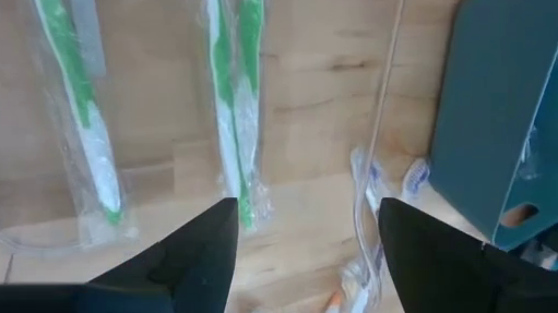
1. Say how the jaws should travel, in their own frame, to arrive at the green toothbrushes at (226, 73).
4.1 cm to the left / 3.0 cm up / 9.7 cm forward
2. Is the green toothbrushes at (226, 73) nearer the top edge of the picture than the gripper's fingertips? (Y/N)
Y
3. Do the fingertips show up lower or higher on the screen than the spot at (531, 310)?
higher
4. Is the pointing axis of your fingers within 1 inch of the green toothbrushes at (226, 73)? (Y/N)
N
